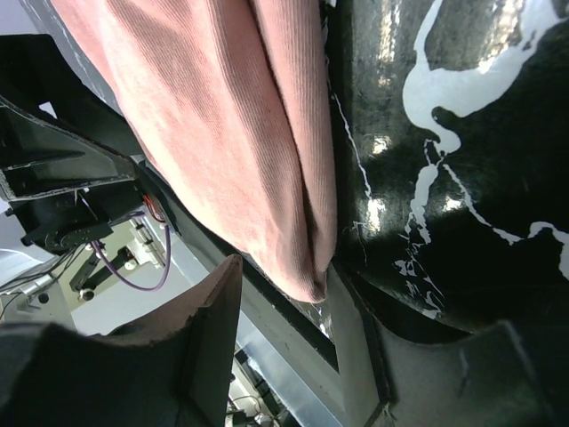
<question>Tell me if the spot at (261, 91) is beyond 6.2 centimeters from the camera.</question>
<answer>yes</answer>
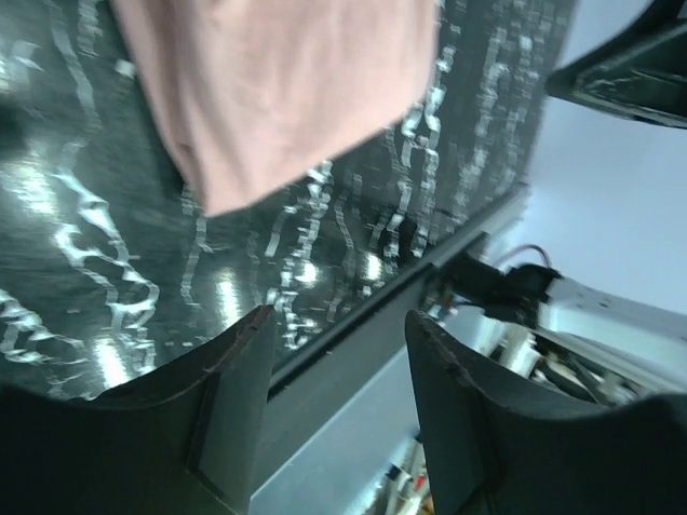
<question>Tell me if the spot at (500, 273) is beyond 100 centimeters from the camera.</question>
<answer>no</answer>
